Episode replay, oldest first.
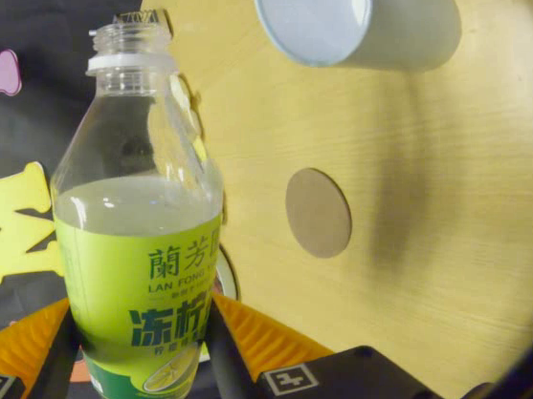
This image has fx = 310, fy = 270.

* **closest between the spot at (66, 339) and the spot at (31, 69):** the spot at (66, 339)
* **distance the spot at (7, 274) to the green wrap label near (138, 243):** 86 centimetres
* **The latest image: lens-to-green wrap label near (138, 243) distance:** 8 centimetres
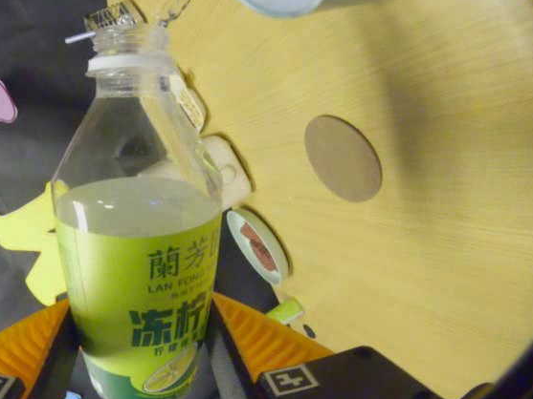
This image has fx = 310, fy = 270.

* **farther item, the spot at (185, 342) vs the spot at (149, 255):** the spot at (185, 342)
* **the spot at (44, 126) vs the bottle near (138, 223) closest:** the bottle near (138, 223)
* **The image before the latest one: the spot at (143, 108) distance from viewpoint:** 8 centimetres
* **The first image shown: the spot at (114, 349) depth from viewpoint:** 9 centimetres
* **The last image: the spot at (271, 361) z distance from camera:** 9 centimetres
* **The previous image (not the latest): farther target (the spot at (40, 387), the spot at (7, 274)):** the spot at (7, 274)
